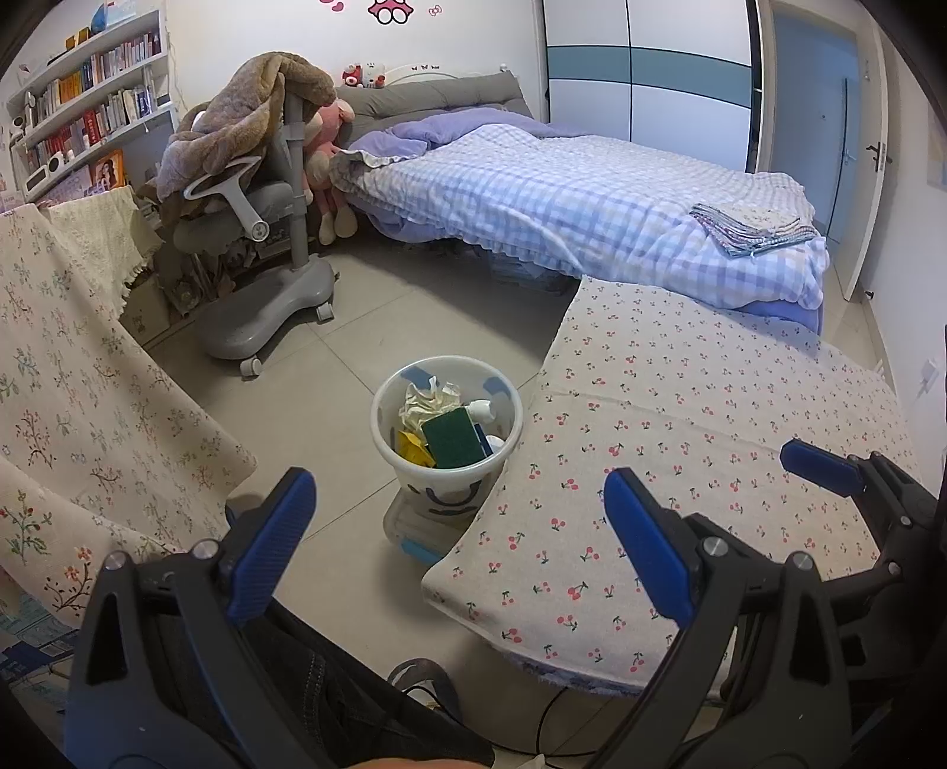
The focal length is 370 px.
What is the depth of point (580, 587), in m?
0.254
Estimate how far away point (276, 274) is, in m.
1.264
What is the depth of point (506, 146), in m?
1.260
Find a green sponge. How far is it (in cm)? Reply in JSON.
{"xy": [451, 439], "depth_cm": 43.2}
